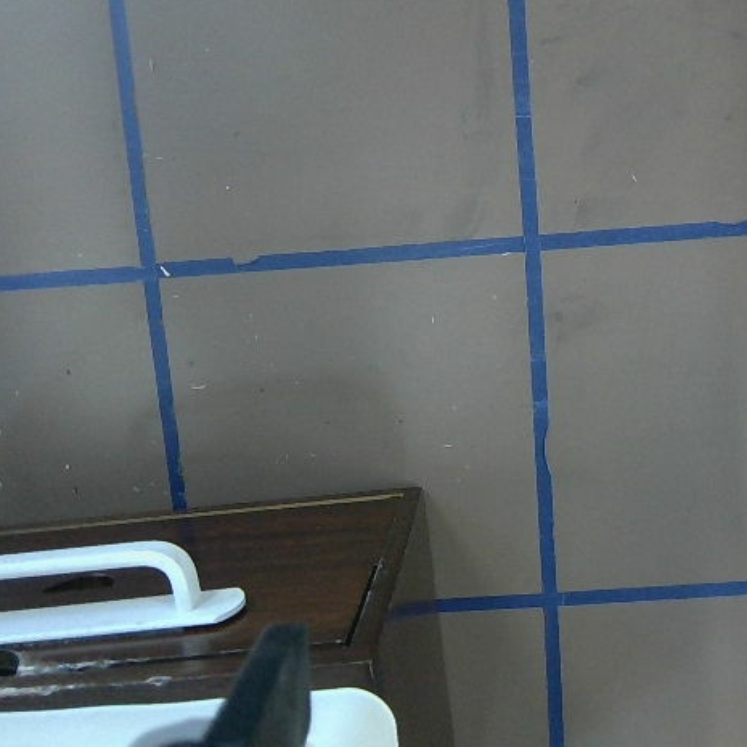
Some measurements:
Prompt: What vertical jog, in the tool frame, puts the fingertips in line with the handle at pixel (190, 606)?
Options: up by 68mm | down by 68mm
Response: down by 68mm

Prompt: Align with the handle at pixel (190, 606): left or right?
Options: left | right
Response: left

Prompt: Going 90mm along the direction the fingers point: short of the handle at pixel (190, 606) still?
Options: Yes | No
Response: Yes

